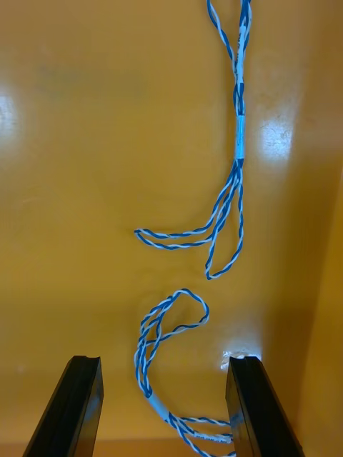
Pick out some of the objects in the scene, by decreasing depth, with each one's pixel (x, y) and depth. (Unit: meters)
- blue white twisted cable: [151, 336]; 0.157 m
- blue white twisted cable: [218, 218]; 0.142 m

